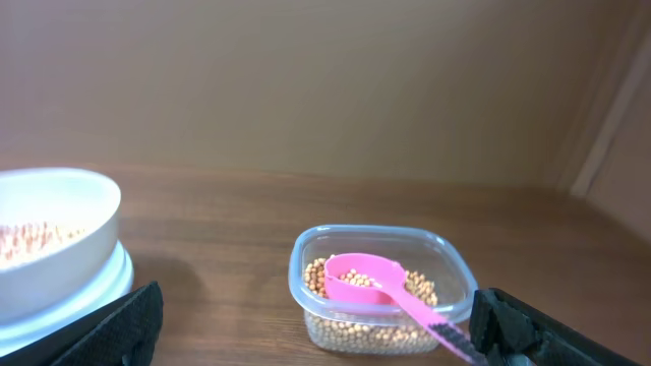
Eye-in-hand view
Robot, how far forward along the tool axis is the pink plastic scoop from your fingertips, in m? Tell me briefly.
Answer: I'd say 0.128 meters.
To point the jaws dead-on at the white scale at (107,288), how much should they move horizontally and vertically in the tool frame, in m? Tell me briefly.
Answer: The gripper should go 0.195 meters left and 0.138 meters down.
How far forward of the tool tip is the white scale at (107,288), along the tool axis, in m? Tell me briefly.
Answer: Still 0.155 meters.
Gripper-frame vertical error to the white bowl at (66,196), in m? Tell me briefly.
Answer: Go 0.085 meters down.
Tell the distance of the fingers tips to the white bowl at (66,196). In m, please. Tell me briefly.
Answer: Estimated at 0.366 meters.
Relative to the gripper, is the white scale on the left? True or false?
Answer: true
